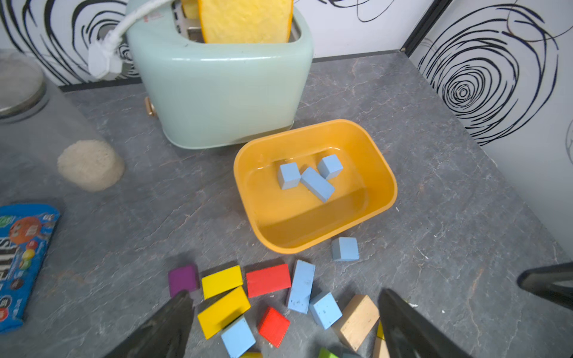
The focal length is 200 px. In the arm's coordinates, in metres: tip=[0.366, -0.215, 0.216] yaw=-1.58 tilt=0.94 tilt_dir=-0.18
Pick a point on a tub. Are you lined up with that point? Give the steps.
Tub: pixel (376, 167)
Where the gripper would land if lowered straight down: (251, 287)
Gap right in the picture ~ 0.202 m
Gap up in the picture ~ 0.175 m
Picture right, in the arm's axes = (cos(yaw), sin(yaw)) = (cos(-1.58), sin(-1.58)) = (-0.009, -1.000)
Picture up, in the arm's axes = (-sin(yaw), cos(yaw)) = (1.000, -0.009)
Move = gap right * picture right + gap up * picture up = 0.202 * (-0.009, -1.000) + 0.175 * (1.000, -0.009) = (0.173, -0.204) m
Target = tip + move = (0.366, -0.215) + (0.173, -0.204) = (0.539, -0.419) m
Distance to move = sqrt(0.173**2 + (-0.204)**2) = 0.267 m
Lined up (within 0.02 m)? 0.267 >= 0.02, so no
